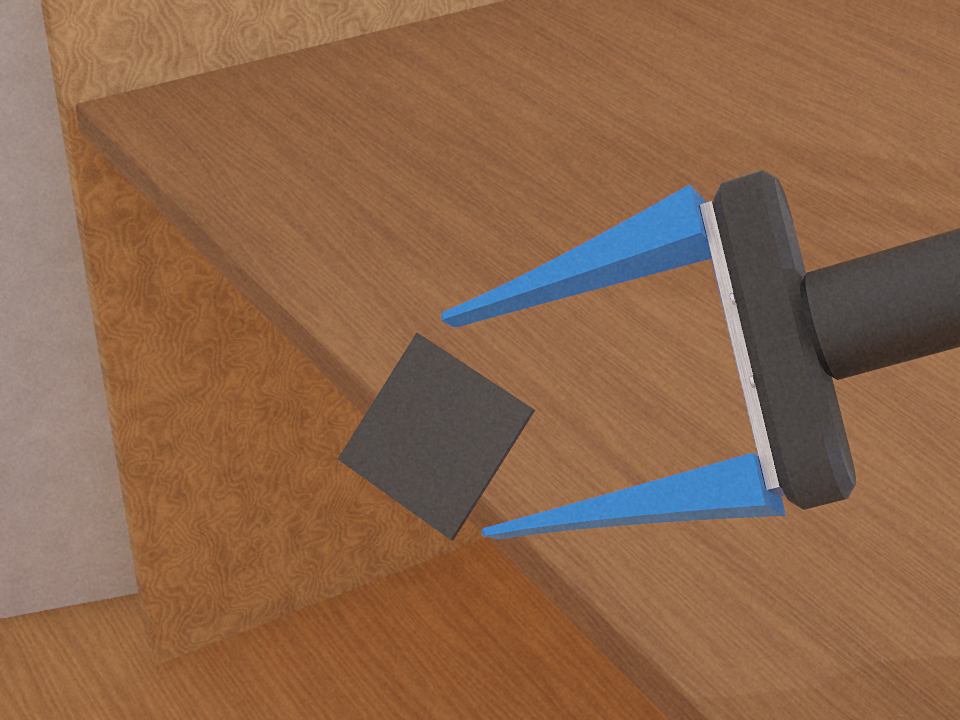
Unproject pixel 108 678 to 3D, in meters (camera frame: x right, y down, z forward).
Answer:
(-0.396, 0.340, 1.924)

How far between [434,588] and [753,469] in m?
1.38

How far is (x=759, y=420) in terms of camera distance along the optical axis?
2.267ft

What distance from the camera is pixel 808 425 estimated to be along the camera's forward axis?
2.223 ft

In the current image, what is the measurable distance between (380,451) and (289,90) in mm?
909

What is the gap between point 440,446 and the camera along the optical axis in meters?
0.75

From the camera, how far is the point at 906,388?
1.17m

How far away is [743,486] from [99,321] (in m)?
1.13

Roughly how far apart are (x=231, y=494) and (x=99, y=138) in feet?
1.54

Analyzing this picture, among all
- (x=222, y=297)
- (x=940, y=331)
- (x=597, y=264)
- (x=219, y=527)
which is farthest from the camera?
(x=219, y=527)

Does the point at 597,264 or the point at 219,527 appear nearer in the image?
the point at 597,264

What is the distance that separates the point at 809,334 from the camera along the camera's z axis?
0.69 meters

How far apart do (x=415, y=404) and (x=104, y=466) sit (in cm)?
125.1

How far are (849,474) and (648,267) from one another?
121mm

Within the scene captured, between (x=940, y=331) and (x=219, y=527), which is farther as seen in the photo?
(x=219, y=527)

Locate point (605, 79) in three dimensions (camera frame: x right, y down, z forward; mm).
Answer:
(112, -251, 1613)

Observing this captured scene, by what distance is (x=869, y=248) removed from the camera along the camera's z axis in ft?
4.36

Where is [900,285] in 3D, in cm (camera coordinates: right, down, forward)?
(15.6, -2.8, 67.0)

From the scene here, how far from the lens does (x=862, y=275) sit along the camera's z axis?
678mm

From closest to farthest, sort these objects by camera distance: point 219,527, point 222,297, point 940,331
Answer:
point 940,331
point 222,297
point 219,527

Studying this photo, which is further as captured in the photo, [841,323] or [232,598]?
[232,598]

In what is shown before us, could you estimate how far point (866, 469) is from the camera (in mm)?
1092

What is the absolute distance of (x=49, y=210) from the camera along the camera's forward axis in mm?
1780
